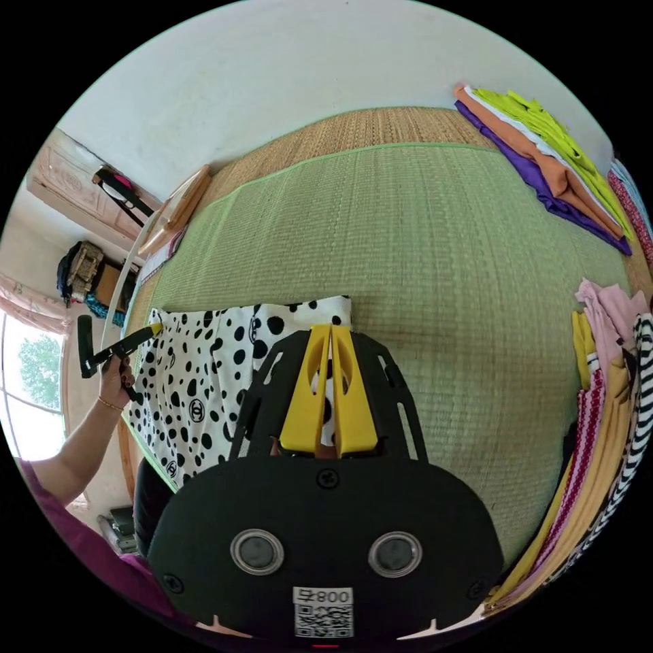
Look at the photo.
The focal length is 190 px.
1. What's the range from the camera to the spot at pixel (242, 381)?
~8.7in.
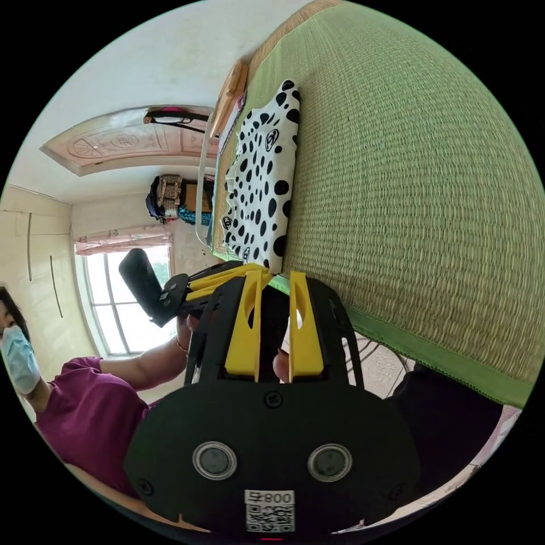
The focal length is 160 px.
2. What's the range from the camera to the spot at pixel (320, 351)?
~2.6in.
